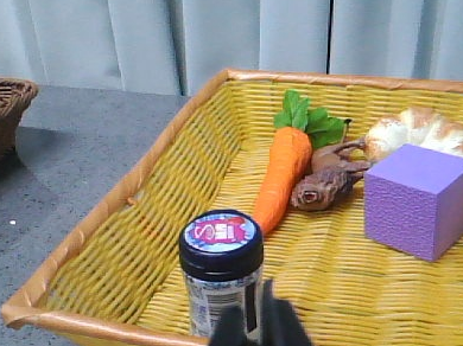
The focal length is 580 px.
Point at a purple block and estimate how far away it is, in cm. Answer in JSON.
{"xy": [418, 190], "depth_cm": 40.9}
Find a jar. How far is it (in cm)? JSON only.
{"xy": [222, 241], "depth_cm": 32.0}
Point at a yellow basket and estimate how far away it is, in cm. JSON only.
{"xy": [462, 332], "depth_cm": 36.6}
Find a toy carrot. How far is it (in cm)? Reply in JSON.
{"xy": [304, 130], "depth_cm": 55.8}
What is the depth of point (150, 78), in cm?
78.0
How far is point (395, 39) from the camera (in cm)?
68.9
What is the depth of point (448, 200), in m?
0.41
